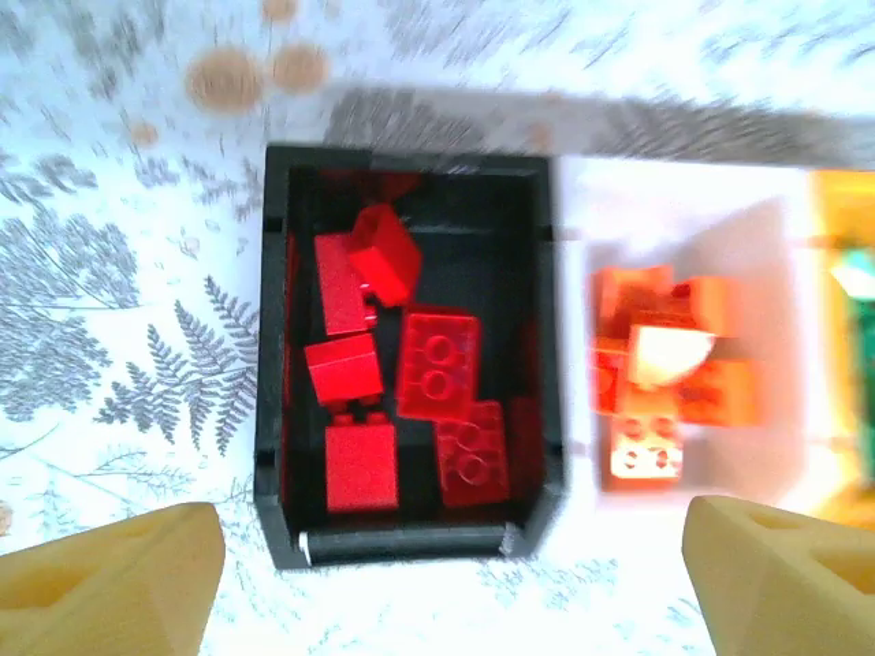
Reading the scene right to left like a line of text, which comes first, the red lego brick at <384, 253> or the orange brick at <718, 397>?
the orange brick
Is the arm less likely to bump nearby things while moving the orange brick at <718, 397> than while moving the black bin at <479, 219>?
yes
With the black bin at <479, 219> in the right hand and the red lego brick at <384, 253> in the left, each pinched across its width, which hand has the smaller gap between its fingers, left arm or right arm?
left arm
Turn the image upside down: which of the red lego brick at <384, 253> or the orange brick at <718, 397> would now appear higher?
the orange brick
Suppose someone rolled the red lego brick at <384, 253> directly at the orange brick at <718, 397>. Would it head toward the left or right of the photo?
right
